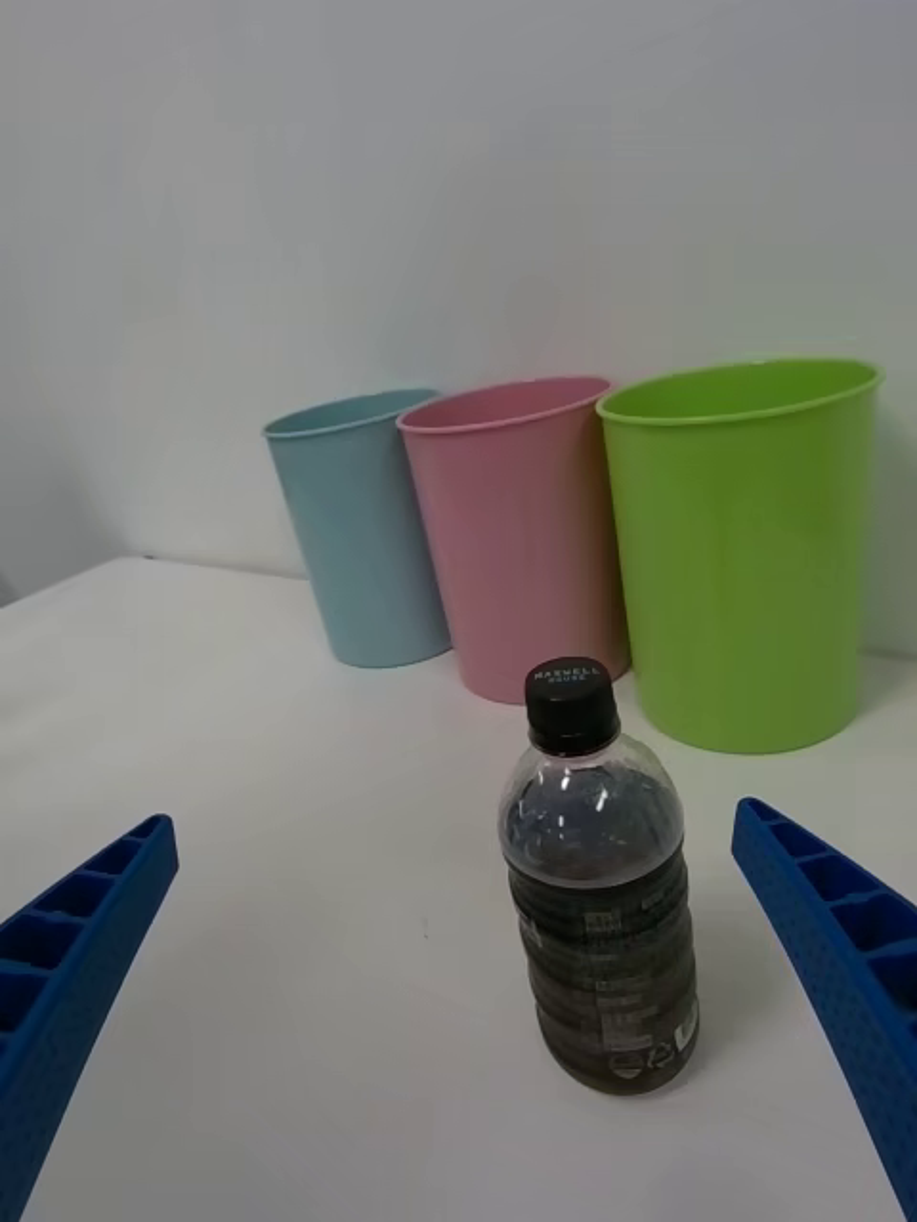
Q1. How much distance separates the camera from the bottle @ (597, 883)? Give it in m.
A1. 0.256 metres.

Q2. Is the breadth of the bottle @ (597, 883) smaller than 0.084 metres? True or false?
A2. True.

